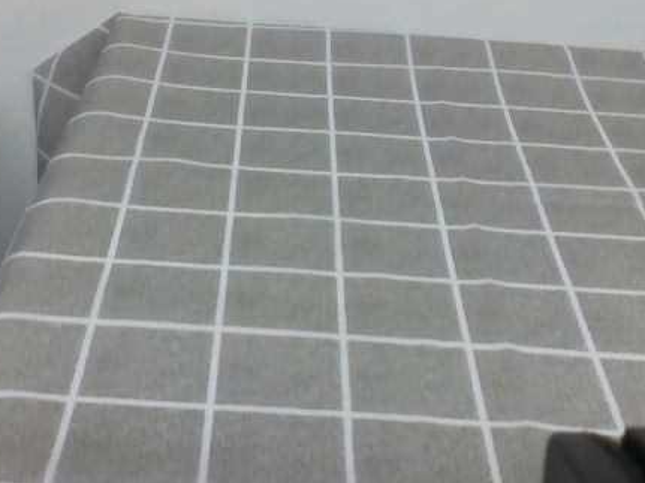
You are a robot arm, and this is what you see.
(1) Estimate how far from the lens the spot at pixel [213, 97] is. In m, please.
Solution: That's 0.485 m.
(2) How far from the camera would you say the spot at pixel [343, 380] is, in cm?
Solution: Roughly 32.7 cm from the viewpoint.
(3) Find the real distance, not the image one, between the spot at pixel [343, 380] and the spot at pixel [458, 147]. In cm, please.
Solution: 18.4 cm or so.
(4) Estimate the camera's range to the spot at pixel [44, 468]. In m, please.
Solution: I'd estimate 0.281 m.
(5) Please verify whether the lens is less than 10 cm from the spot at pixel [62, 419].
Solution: Nope
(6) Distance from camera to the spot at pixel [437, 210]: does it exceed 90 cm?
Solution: Nope
